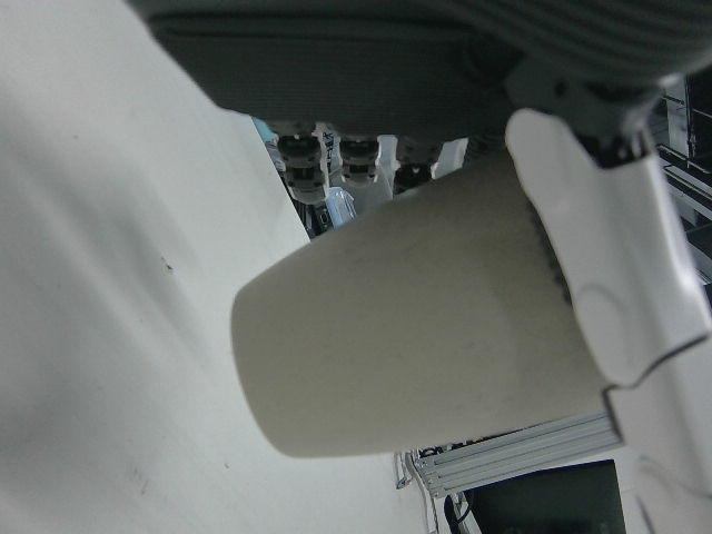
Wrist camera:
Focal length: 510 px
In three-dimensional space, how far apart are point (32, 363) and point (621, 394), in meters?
0.180 m
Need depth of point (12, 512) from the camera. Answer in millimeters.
150 mm
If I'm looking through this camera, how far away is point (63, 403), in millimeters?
182 mm
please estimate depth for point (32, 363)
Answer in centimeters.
17.5 cm
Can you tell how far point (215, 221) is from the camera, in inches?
14.5 in
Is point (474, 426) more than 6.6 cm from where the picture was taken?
yes
